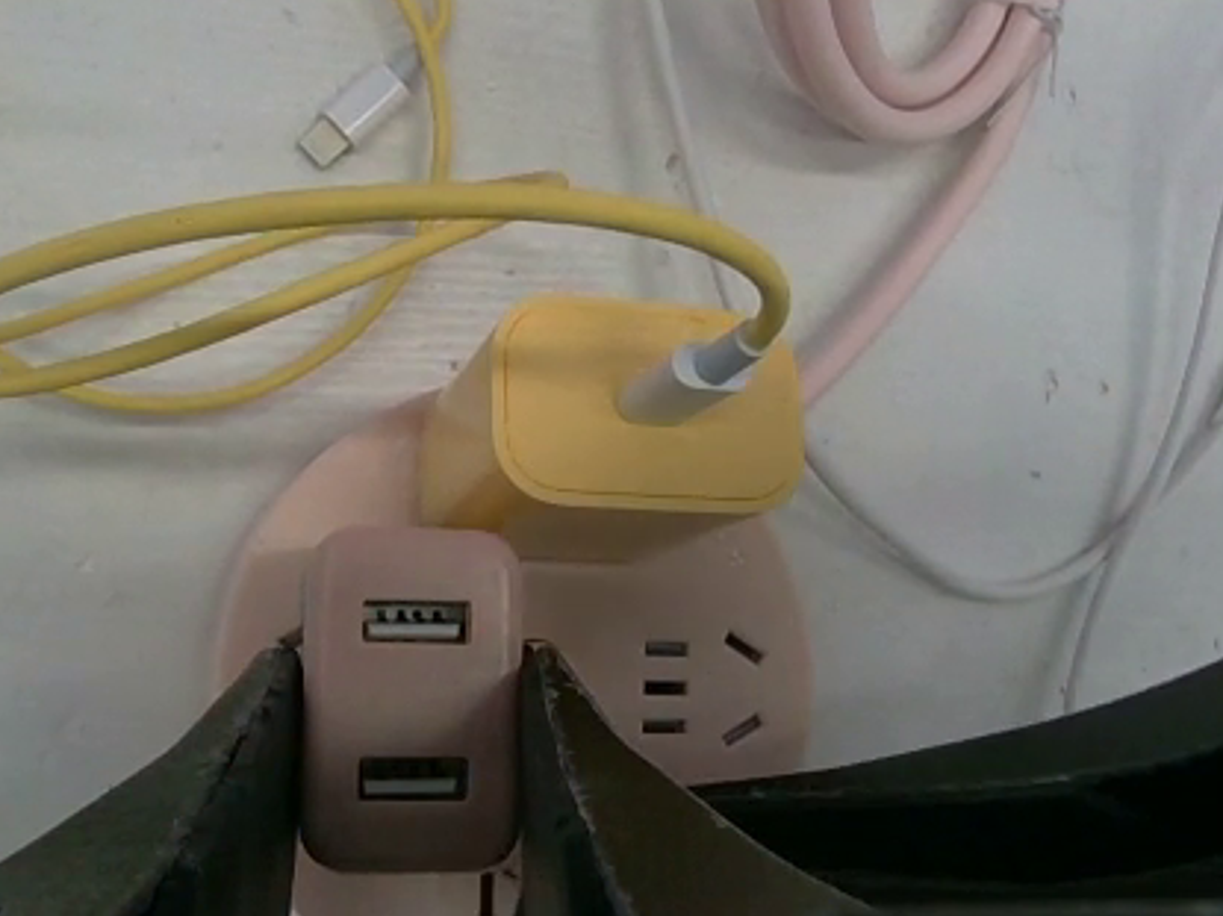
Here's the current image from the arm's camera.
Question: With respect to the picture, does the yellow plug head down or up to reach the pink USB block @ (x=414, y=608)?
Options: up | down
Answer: down

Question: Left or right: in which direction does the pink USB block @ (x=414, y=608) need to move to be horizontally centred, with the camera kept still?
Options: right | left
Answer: right

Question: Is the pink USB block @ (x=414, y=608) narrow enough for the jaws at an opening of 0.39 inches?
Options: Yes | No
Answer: No

